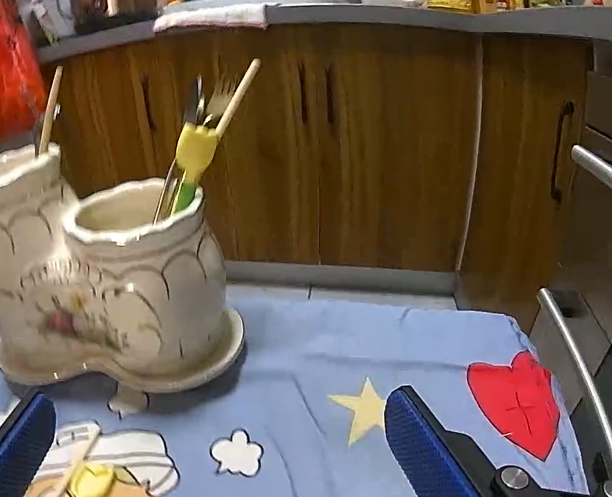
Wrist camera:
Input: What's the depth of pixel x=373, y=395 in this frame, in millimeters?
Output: 241
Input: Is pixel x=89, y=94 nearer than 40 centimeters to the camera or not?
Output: Nope.
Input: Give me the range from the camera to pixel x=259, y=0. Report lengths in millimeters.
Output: 1308
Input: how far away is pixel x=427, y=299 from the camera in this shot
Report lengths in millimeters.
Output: 1172
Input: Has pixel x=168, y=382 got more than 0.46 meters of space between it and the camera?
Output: Nope.
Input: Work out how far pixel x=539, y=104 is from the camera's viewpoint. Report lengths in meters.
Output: 0.590
